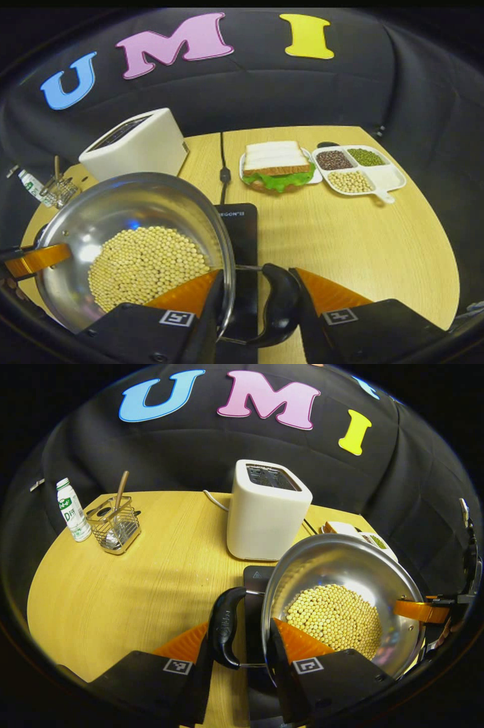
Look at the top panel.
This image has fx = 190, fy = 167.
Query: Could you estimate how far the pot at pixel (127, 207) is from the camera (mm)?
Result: 204 millimeters.
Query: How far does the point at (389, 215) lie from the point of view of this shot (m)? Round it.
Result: 0.20 meters.
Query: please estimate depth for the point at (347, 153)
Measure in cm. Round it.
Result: 31 centimeters.
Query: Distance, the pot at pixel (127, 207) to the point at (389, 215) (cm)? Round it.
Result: 37 centimeters.
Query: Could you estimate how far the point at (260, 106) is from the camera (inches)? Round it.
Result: 22 inches.
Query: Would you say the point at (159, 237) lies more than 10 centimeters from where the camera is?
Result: Yes.
